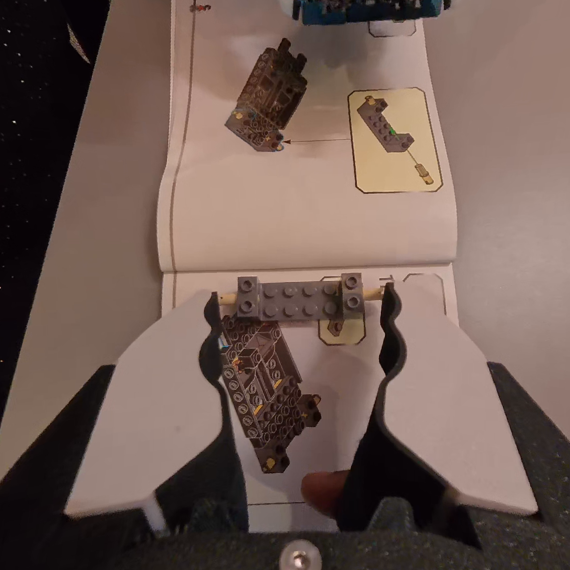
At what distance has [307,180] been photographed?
0.170 meters

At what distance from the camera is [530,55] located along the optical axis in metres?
0.186

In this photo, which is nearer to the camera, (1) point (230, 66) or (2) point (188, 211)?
(2) point (188, 211)

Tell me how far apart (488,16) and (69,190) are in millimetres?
229

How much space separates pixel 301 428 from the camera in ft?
0.456

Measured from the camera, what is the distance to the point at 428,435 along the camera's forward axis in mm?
68

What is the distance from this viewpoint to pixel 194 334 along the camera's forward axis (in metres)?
0.101

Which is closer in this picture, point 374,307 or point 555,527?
point 555,527

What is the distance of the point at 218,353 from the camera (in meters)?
0.103

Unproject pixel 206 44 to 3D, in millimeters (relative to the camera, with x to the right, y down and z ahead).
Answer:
(-39, -122, 200)

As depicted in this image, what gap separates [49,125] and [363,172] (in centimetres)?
17.6

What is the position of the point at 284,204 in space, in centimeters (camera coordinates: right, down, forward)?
(0.1, -3.6, 16.7)

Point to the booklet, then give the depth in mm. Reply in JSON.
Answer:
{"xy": [295, 220], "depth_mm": 165}

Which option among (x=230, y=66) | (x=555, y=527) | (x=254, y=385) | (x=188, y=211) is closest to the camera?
(x=555, y=527)

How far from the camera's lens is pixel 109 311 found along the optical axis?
0.162m

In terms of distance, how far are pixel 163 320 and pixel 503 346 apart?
0.134 metres

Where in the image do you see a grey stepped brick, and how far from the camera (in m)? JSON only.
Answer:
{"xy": [295, 299], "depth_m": 0.148}

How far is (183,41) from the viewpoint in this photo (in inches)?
7.93

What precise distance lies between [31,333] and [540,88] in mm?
265
